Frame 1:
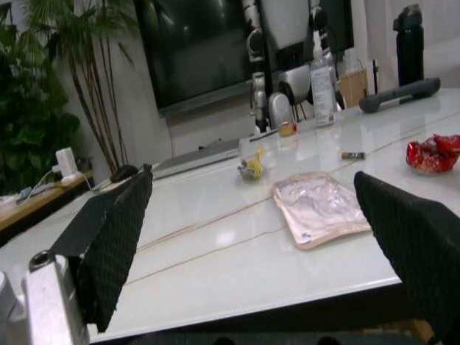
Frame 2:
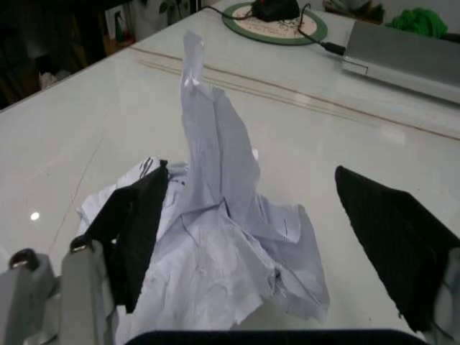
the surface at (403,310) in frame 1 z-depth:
0.22 m.
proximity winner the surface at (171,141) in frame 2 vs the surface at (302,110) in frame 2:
The surface at (171,141) in frame 2.
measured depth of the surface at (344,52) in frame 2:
0.37 m.
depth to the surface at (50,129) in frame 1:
2.31 m.
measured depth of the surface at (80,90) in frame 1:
2.25 m.
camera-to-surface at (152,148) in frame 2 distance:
0.22 m.
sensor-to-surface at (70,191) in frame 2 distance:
0.18 m.
